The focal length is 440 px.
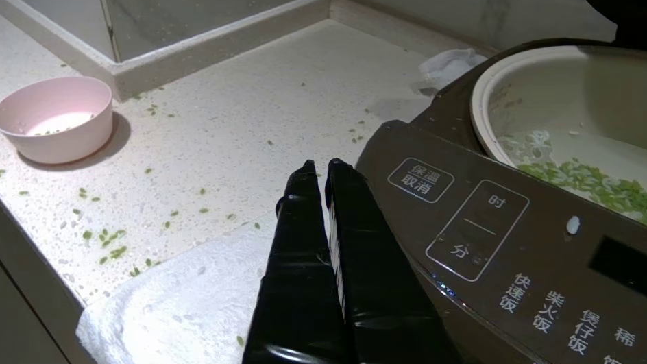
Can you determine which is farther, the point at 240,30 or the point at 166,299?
the point at 240,30

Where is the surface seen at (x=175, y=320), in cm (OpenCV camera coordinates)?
(-10.3, 9.6, 29.5)

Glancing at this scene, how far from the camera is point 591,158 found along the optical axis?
337 millimetres

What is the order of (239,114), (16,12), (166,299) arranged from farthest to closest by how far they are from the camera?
(16,12)
(239,114)
(166,299)

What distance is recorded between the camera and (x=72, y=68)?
561mm

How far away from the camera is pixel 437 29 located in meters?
0.659

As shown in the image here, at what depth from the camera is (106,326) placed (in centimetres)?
28.7

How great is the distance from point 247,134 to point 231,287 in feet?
0.599

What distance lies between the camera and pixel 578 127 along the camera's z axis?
344 mm

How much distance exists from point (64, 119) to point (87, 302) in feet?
0.837

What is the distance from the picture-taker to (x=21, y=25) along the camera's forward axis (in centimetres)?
63.0

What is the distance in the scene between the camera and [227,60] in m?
0.553

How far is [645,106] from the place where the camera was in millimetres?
335

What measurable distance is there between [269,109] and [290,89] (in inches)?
1.79

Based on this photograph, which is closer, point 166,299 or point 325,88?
point 166,299

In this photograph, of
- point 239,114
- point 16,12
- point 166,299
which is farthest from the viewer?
point 16,12

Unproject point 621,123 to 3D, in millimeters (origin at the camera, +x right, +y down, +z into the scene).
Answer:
(222, -44, 344)

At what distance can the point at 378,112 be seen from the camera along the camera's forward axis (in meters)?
0.491

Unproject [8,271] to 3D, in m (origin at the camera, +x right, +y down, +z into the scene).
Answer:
(-0.417, 0.119, 0.548)

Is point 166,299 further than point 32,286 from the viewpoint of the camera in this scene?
No

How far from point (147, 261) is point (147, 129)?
6.52 inches

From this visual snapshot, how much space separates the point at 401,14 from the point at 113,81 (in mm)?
426

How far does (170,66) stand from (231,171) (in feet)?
0.688
